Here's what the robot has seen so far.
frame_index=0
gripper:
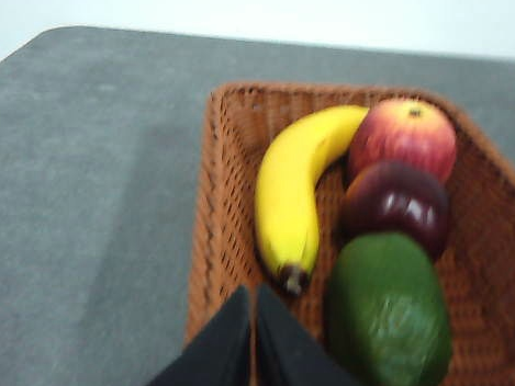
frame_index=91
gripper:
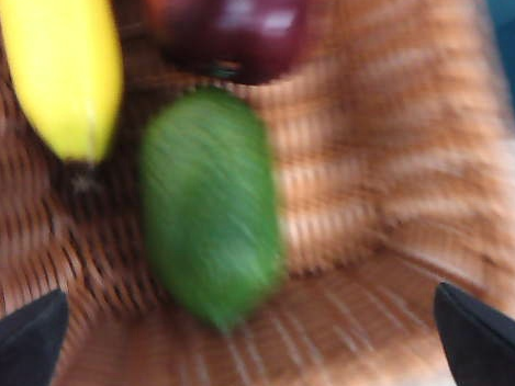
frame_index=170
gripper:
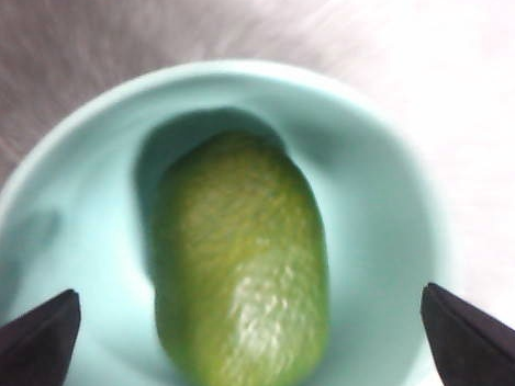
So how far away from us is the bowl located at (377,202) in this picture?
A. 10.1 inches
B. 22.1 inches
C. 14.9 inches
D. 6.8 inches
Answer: D
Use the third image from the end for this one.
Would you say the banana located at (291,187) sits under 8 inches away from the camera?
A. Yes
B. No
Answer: B
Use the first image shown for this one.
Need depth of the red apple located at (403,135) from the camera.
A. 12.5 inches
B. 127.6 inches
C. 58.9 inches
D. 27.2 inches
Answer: A
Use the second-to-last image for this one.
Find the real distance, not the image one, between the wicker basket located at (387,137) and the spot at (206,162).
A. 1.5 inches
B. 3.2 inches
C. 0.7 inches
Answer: B
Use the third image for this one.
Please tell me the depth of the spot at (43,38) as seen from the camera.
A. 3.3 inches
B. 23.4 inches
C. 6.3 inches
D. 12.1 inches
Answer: C
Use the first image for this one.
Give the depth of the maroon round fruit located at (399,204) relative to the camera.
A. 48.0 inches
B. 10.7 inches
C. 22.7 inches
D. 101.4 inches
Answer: B
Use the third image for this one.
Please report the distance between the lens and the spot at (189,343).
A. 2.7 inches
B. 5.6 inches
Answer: B
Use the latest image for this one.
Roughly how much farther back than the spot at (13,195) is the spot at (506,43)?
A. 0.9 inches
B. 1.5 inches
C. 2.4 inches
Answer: C
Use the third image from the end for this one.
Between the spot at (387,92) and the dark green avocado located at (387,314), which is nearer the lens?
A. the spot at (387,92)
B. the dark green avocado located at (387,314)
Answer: B
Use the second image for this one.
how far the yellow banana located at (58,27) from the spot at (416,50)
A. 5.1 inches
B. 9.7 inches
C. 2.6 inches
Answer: A
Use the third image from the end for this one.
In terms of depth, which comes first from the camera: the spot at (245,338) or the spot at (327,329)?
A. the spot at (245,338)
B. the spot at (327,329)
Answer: A
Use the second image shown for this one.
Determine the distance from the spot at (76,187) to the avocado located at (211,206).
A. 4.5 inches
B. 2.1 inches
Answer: B
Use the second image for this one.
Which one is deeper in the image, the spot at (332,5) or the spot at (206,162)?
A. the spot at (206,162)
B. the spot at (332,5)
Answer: B
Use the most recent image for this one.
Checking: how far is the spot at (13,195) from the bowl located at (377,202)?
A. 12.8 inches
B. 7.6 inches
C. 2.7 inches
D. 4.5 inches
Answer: D
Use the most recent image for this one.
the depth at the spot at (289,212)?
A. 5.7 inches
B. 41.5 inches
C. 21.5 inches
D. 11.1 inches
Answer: A
